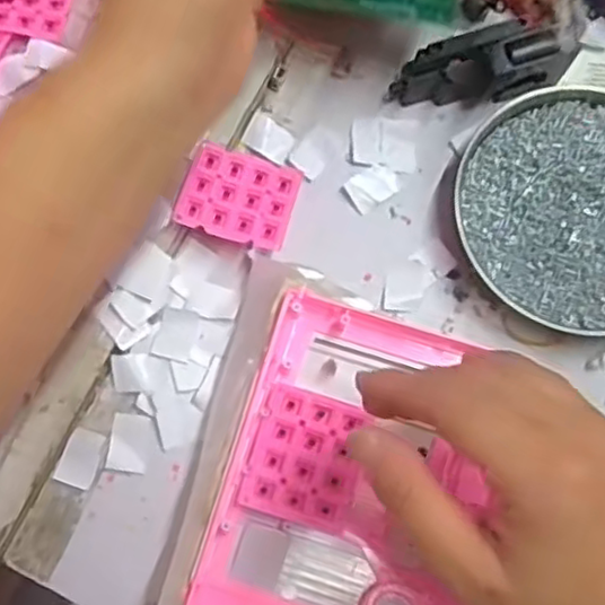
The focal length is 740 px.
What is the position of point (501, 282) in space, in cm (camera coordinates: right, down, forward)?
(10.7, -1.0, 41.0)

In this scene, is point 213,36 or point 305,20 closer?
point 213,36

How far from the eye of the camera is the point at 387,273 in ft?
1.362

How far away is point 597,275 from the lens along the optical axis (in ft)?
1.325

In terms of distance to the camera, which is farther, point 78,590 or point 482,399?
point 78,590

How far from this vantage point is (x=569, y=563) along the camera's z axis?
22.9 cm

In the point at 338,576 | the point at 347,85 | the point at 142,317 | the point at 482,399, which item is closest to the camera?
the point at 482,399

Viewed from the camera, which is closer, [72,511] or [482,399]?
[482,399]

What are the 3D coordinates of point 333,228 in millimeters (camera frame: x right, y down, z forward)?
(17, -41, 420)

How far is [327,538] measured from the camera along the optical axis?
34.4cm

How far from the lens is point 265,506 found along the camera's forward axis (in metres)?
0.344

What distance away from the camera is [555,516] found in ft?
0.744

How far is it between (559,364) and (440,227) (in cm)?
9.8

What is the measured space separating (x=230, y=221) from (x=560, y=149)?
0.609 ft

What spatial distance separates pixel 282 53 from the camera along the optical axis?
43.8 cm

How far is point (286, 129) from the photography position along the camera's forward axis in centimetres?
43.3

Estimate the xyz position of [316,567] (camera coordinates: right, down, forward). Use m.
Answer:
(0.006, 0.124, 0.346)

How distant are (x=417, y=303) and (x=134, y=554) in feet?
0.656

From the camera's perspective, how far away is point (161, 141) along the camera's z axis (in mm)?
262

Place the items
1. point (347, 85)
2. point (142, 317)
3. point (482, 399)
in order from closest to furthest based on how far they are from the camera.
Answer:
1. point (482, 399)
2. point (142, 317)
3. point (347, 85)

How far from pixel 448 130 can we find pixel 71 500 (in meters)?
0.294

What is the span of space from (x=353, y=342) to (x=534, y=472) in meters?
0.155

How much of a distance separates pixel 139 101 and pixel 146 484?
0.213 metres
